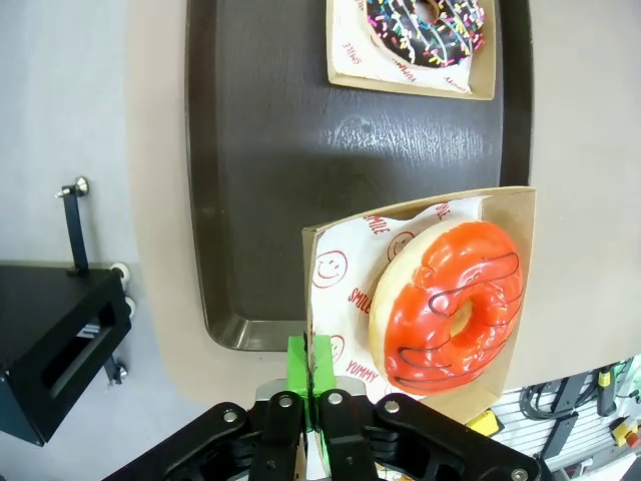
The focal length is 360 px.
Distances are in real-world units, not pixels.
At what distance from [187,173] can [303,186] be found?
9.6 cm

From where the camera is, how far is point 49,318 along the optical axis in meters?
0.82

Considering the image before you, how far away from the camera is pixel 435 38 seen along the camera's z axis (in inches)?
8.84

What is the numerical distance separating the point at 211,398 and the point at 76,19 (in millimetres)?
1352

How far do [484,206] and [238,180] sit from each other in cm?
19.9

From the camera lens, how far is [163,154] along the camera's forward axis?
29.1 cm

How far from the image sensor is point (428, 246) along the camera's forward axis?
5.88 inches

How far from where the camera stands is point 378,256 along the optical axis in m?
0.16

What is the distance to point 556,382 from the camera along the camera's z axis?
570mm

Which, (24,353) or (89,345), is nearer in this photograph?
(24,353)

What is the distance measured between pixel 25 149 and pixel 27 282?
51.8 centimetres

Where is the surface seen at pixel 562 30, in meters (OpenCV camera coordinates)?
(0.243, -0.214, 0.258)

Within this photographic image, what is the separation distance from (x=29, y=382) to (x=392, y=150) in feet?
3.06

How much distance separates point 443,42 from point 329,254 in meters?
0.19

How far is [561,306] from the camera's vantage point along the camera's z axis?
0.35 metres

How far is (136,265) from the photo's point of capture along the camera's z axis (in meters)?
1.21

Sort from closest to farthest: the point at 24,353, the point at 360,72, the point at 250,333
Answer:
the point at 360,72 < the point at 250,333 < the point at 24,353

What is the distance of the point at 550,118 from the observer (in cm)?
28.7

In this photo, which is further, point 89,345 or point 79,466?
point 79,466

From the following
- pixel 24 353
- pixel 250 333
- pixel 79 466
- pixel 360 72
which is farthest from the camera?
pixel 79 466

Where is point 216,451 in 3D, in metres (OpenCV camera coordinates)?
(-0.028, 0.056, 0.085)

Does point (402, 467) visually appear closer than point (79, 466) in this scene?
Yes

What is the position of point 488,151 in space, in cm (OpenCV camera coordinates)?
(15.0, -8.3, 29.3)
